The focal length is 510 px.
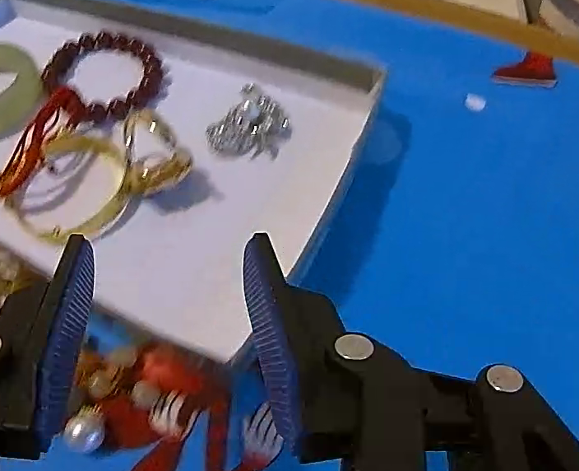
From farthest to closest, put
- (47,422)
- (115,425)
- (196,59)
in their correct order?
(196,59)
(115,425)
(47,422)

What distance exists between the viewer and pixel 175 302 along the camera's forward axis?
0.197m

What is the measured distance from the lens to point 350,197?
0.238 meters

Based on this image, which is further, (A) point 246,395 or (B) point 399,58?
(B) point 399,58

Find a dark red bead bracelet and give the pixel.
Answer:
(106, 78)

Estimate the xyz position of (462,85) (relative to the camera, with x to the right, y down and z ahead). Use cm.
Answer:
(11.0, -8.6, 29.3)

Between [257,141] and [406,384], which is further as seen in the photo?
[257,141]

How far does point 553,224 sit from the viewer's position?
23.5 centimetres

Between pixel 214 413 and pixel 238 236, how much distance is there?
0.078 metres

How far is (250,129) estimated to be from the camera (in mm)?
250

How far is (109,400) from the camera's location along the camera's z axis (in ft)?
0.562

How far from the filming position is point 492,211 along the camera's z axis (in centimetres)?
23.7

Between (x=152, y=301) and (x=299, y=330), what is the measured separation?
0.121 meters

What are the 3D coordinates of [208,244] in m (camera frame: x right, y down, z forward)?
(-0.034, 0.004, 0.215)

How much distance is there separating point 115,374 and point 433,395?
0.426ft

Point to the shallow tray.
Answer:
(338,159)

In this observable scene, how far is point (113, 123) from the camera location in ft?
0.832

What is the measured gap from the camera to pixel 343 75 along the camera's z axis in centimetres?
25.8

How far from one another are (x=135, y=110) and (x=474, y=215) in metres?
0.184
